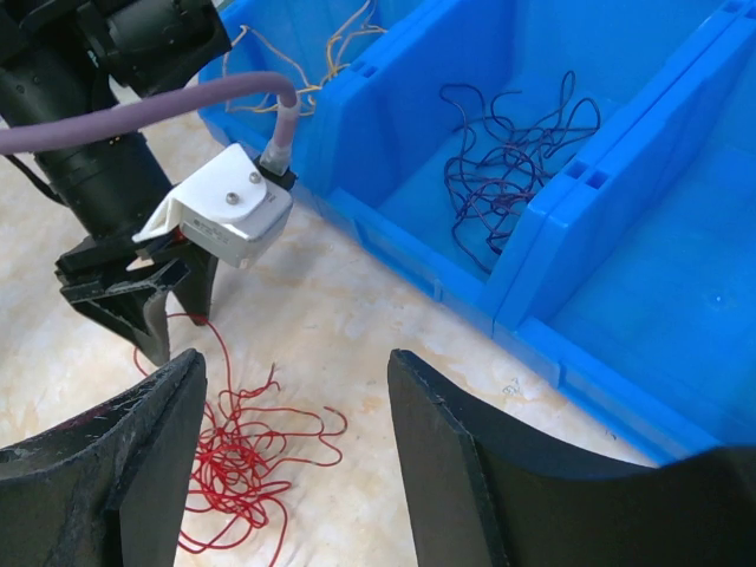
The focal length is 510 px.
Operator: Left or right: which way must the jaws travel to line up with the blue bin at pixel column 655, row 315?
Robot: Right.
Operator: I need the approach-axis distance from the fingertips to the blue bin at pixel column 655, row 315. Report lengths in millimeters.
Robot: Approx. 105 millimeters.
